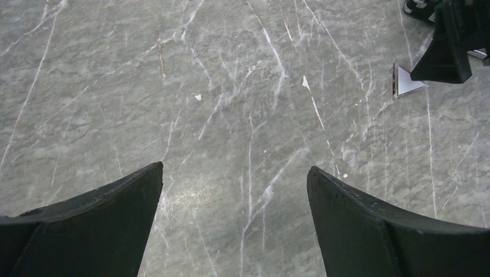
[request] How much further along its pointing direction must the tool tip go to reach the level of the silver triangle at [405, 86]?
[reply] approximately 257 mm
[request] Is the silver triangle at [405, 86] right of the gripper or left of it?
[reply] right
